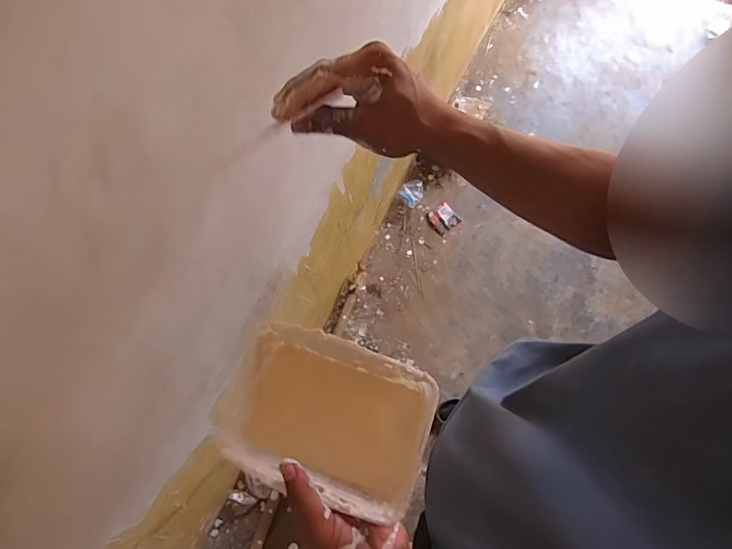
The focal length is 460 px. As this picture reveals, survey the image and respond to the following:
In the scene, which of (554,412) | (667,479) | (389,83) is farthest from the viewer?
(554,412)

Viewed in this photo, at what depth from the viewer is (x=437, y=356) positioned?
53.55 inches

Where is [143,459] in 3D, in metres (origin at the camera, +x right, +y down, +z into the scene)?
(-0.360, 0.299, 0.738)

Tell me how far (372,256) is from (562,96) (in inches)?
33.96

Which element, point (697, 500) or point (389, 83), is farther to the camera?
point (389, 83)

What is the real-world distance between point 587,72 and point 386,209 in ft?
2.881

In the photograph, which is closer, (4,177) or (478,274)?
(4,177)

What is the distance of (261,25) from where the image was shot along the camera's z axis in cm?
53.6

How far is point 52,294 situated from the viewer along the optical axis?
41.7cm

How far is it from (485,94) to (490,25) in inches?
9.45

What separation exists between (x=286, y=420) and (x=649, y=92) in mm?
1837

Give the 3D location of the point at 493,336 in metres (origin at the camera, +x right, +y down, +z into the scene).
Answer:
(0.382, 0.186, 1.370)

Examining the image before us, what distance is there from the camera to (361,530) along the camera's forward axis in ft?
1.172

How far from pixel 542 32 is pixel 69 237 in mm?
1812

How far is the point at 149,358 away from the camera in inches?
23.91

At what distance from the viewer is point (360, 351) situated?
393mm

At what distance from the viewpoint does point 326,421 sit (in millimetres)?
418

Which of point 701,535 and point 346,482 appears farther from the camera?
point 346,482

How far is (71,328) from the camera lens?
45.2 cm

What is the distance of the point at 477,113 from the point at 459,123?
1320 mm

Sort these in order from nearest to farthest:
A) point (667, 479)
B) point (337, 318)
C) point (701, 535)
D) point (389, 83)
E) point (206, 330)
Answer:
1. point (701, 535)
2. point (667, 479)
3. point (389, 83)
4. point (206, 330)
5. point (337, 318)

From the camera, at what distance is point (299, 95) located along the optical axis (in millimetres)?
331

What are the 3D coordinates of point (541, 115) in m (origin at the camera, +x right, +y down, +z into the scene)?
(0.575, -0.522, 1.499)
